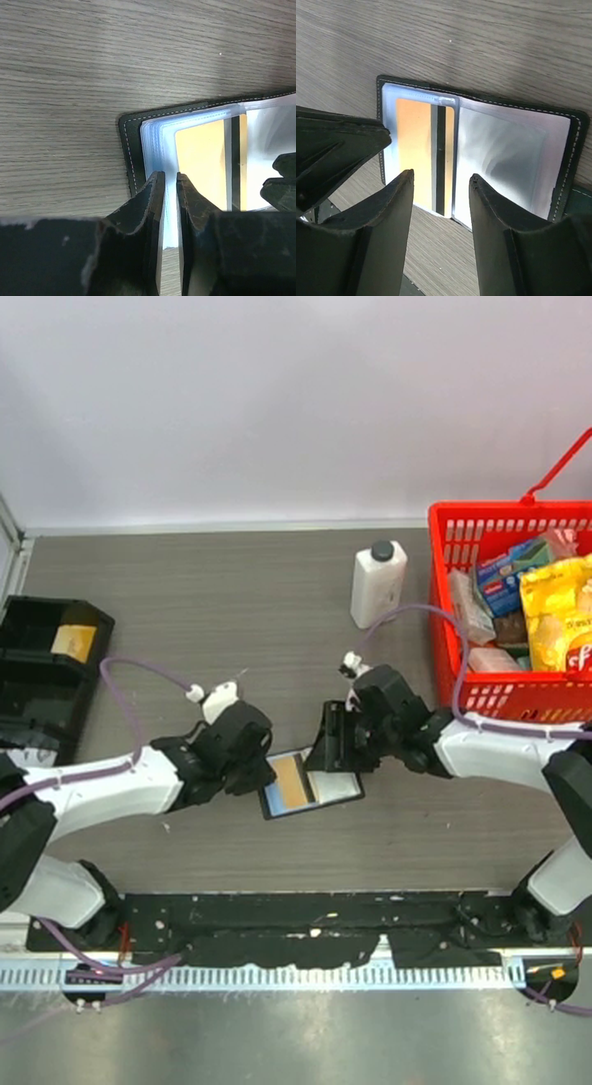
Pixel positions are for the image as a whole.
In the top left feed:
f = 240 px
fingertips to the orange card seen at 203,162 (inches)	1.1
